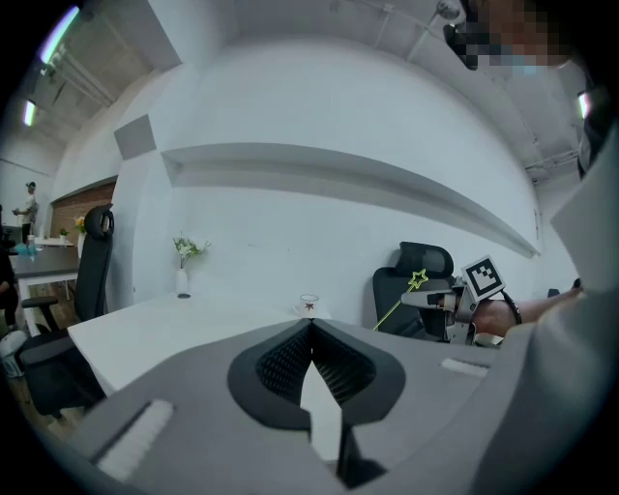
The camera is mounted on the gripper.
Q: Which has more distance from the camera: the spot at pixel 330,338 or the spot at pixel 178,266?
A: The spot at pixel 178,266
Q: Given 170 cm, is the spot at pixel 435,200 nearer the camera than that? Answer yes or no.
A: Yes
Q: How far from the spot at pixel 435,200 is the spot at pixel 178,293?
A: 156.1 cm
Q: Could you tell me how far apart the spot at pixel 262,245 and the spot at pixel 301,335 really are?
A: 62.9 cm
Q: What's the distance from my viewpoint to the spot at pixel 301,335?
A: 8.7 cm
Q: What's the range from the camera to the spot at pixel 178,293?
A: 55.0 cm
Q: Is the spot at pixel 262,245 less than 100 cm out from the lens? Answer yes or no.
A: Yes
